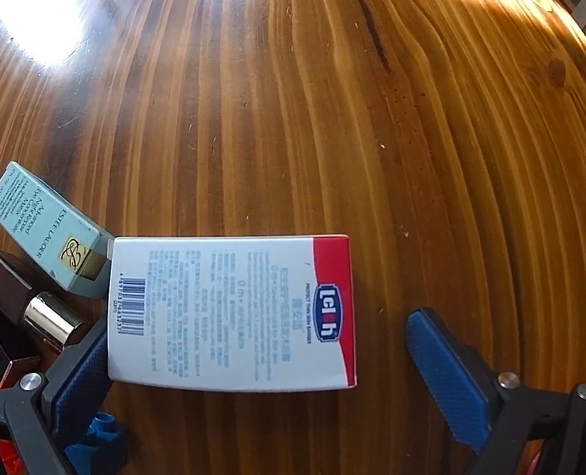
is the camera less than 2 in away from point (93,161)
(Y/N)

N

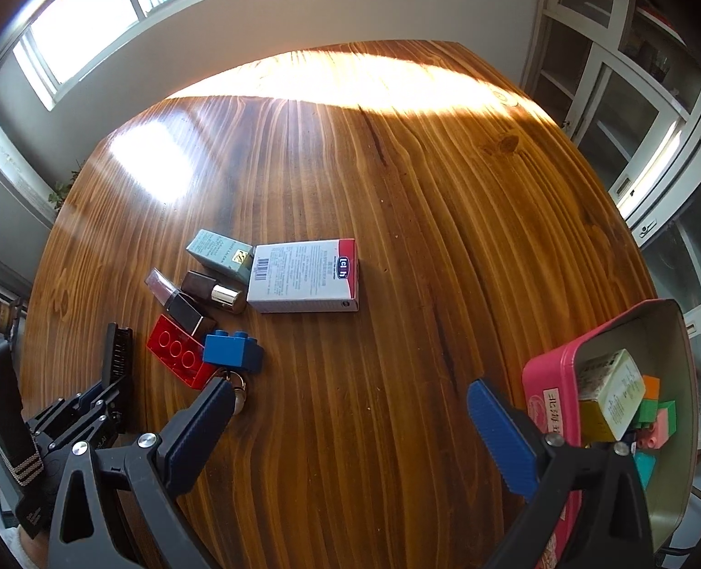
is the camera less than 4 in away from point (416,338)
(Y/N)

N

